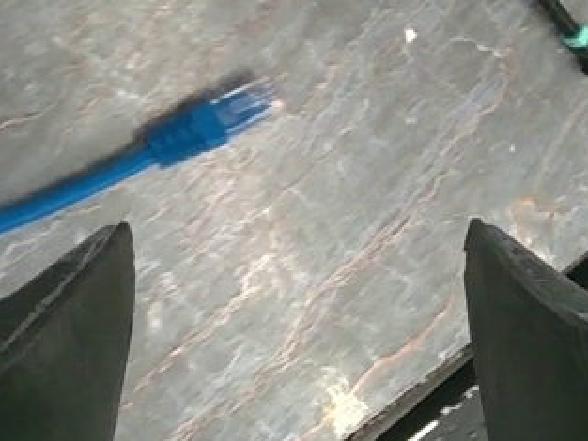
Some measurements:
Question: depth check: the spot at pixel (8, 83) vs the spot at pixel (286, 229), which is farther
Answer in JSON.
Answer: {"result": "spot at pixel (286, 229)"}

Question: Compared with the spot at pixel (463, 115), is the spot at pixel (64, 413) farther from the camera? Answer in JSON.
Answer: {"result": false}

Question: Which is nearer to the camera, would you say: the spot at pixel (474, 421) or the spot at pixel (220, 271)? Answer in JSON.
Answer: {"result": "spot at pixel (220, 271)"}

